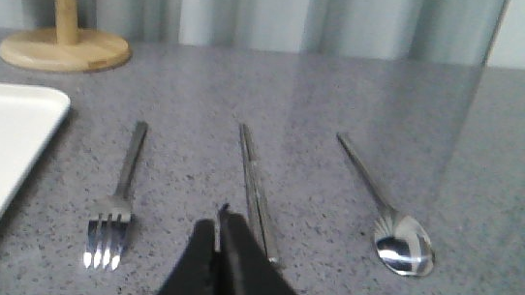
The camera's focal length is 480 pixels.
[request] How far would my fingertips travel in a straight line to get to the spoon? Tell me briefly.
[reply] Approximately 224 millimetres.
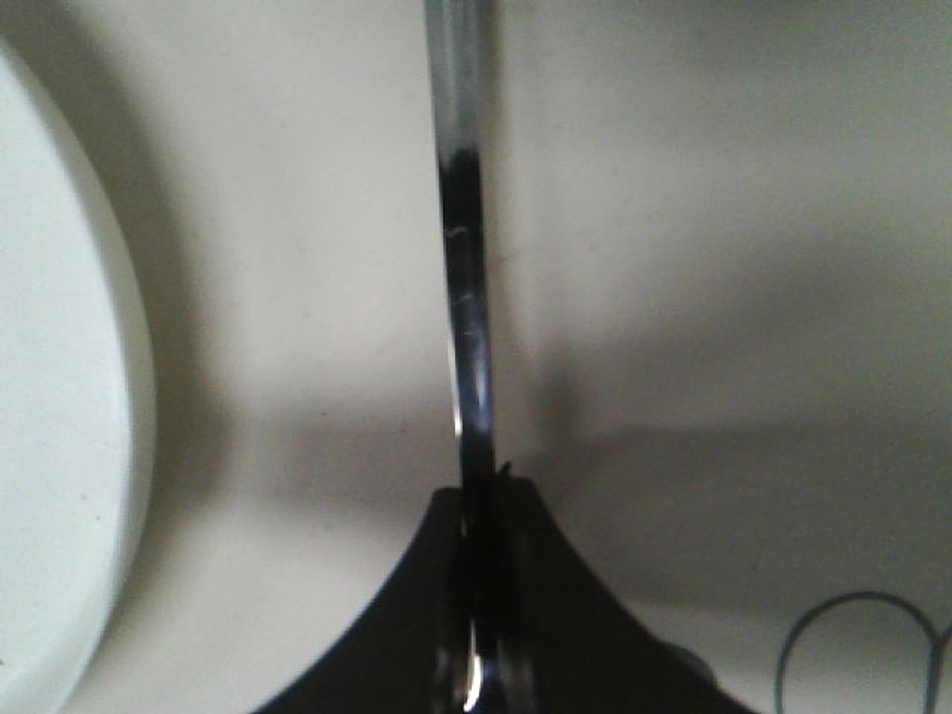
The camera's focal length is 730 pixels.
[request] How far would my fingertips travel in a straight line to get to the white plate at (75,345)? Tell me briefly.
[reply] Approximately 83 millimetres.
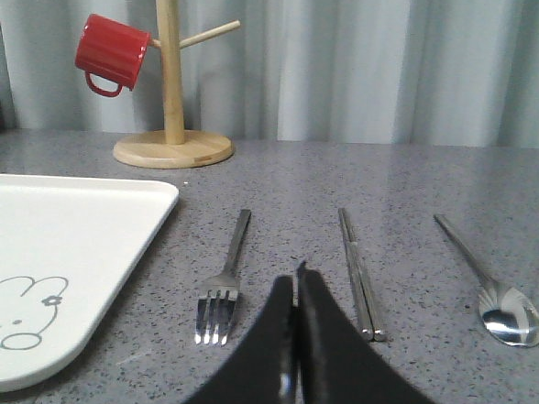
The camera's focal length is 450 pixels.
[request] How far would my fingertips travel in a straight line to get to the fork at (218,289)? Tell me briefly.
[reply] Approximately 195 millimetres.
